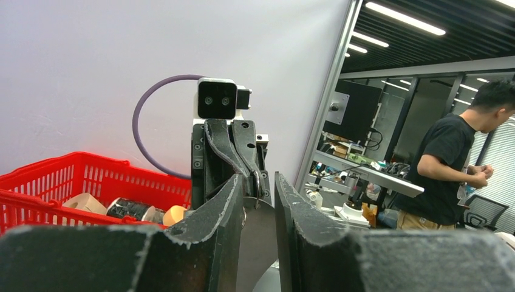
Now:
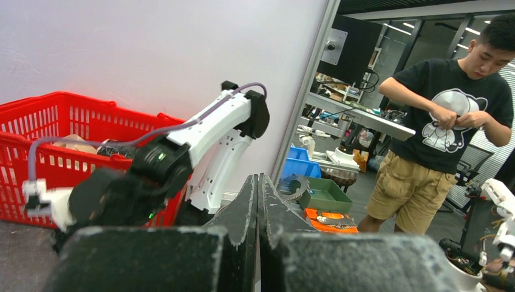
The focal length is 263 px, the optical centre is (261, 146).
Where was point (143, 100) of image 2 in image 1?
[156, 159]
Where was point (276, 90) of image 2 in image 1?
[285, 150]
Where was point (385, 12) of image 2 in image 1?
[382, 71]
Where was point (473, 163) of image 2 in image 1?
[489, 218]
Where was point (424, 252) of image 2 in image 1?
on the gripper
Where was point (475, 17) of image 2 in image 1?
[467, 75]
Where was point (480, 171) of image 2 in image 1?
[497, 225]
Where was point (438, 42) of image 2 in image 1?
[436, 97]
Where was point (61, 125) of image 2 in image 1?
[74, 183]
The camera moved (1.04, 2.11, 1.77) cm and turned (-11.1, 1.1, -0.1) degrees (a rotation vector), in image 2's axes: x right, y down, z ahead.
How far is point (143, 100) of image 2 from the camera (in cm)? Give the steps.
Same point in image 1: (156, 159)
Lens distortion: small
With the camera's turn undone = (156, 159) rotated by (11.1, -1.1, 0.1) degrees = (149, 107)
Parallax in y = 107 - 100 = 7 px, too small to triangulate
Depth by eye ~ 79.9 cm
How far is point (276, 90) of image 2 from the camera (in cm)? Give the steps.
Same point in image 1: (285, 150)
Lens distortion: small
With the camera's turn undone = (285, 150) rotated by (11.1, -1.1, 0.1) degrees = (280, 99)
Parallax in y = 99 - 90 = 9 px, too small to triangulate
Depth by eye ~ 85.3 cm
